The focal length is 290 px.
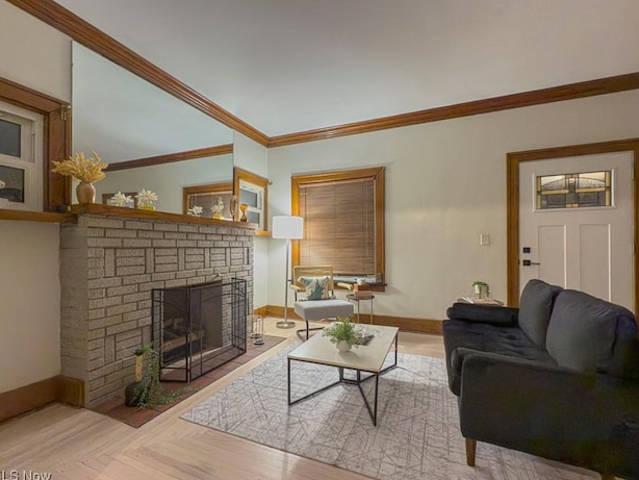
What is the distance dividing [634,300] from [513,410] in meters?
2.80

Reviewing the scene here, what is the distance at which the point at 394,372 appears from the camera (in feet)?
8.54

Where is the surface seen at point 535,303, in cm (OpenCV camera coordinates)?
(163, 48, 219)

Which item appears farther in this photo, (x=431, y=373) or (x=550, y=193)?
(x=550, y=193)

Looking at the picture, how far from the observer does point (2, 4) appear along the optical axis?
1.84 metres

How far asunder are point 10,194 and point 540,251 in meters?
4.76

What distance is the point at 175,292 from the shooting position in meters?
2.75

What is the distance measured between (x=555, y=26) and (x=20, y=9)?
379 centimetres

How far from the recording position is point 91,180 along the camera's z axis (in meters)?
2.09

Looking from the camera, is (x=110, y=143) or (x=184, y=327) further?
(x=184, y=327)

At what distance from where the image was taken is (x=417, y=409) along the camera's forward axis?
6.63ft

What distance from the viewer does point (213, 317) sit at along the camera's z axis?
316cm

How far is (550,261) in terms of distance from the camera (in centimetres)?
328

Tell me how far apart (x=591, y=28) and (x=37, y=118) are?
4157 mm

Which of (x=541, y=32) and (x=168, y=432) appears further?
(x=541, y=32)

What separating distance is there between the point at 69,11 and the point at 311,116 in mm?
2411

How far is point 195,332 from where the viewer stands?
2899 millimetres

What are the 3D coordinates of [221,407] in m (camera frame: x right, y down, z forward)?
(-0.70, 1.19, 2.06)

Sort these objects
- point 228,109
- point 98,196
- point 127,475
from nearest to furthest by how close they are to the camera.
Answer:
point 127,475, point 98,196, point 228,109

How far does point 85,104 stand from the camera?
7.34 ft

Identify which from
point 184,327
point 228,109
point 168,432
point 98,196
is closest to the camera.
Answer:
point 168,432

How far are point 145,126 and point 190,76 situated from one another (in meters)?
0.69

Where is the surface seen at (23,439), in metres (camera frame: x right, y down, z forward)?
(-1.72, 1.16, 1.69)
